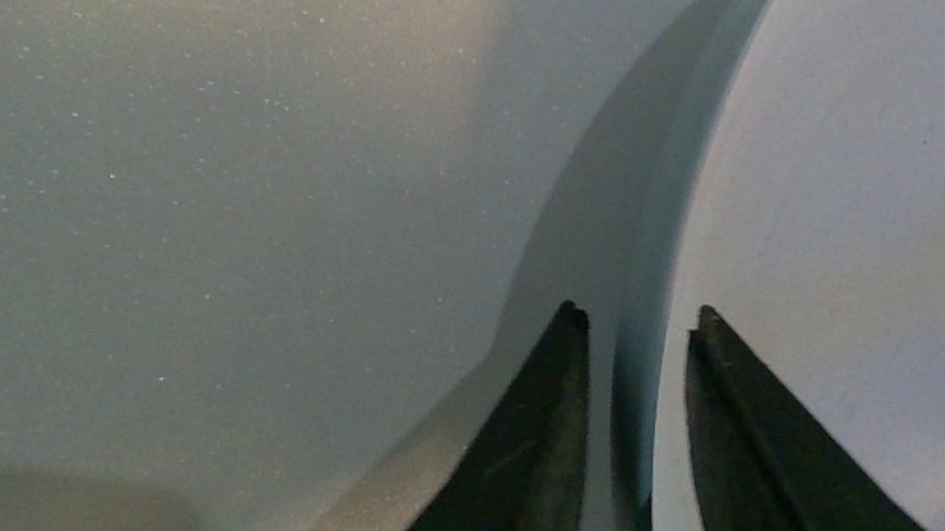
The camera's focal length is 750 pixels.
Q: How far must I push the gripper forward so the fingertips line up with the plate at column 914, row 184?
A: Close to 4.6 cm.
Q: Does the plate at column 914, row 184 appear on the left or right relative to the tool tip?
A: Going by the photo, right.
